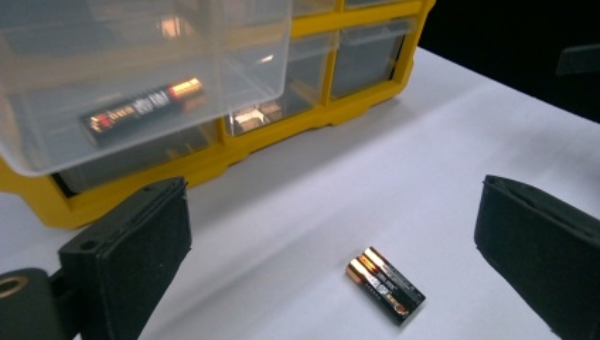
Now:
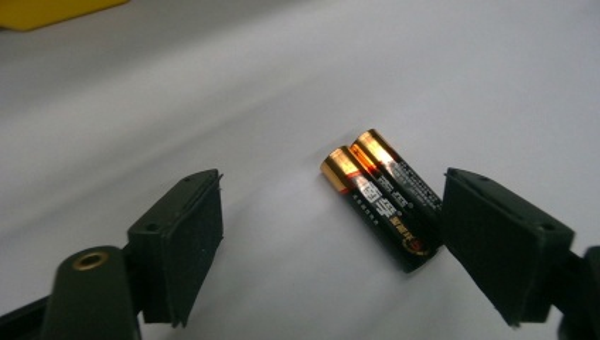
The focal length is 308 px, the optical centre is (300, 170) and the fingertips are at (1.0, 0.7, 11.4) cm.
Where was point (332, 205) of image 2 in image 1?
[353, 290]
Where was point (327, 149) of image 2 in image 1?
[347, 259]
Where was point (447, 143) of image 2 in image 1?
[414, 252]
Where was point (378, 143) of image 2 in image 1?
[375, 254]
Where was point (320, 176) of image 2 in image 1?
[345, 274]
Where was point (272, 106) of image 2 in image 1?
[313, 234]
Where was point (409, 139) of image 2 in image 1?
[392, 250]
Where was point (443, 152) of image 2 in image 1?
[413, 257]
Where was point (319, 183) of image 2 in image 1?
[344, 278]
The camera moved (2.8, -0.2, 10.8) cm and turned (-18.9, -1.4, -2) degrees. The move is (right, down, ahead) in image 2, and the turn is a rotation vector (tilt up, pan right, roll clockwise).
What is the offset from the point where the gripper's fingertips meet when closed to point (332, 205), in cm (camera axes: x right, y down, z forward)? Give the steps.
Same point in image 1: (353, 290)
Lens distortion: small
With the camera's turn undone = (353, 290) rotated by (18.9, 1.4, 2) degrees = (355, 185)
Shift in x = 355 − 332 = 23 px
Pixels from centre = 355 − 300 = 55 px
Depth = (focal length × move right − pixels from centre × move ahead) ÷ shift = (308 × 2.8 − 55 × 10.8) ÷ 23 = (862.4 − 594) ÷ 23 = 268.4 ÷ 23 = 11.7 cm
Right of the camera = (x − centre x) × depth ÷ focal length = (332 − 300) × 11.7 ÷ 308 = 1.2 cm
Down from the camera = (y − centre y) × depth ÷ focal length = (205 − 170) × 11.7 ÷ 308 = 1.3 cm
Offset = (right, down, depth) − fingertips = (1.2, 1.3, 11.7) − (1.0, 0.7, 11.4) = (0.2, 0.6, 0.3) cm
Would closing now pinch that exact spot? yes
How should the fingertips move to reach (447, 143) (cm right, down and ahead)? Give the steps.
Same point in image 1: (414, 252)
Lens distortion: small
With the camera's turn undone = (414, 252) rotated by (18.9, 1.4, 2) degrees = (418, 153)
Shift in x = 418 − 447 = -29 px
Pixels from centre = 418 − 300 = 118 px
Depth = (focal length × move right − pixels from centre × move ahead) ÷ shift = (308 × 2.8 − 118 × 10.8) ÷ (-29) = (862.4 − 1274.4) ÷ (-29) = -412 ÷ (-29) = 14.2 cm
Right of the camera = (x − centre x) × depth ÷ focal length = (447 − 300) × 14.2 ÷ 308 = 6.8 cm
Down from the camera = (y − centre y) × depth ÷ focal length = (143 − 170) × 14.2 ÷ 308 = -1.2 cm
Offset = (right, down, depth) − fingertips = (6.8, -1.2, 14.2) − (1.0, 0.7, 11.4) = (5.8, -1.9, 2.8) cm
Would closing now pinch that exact spot? no
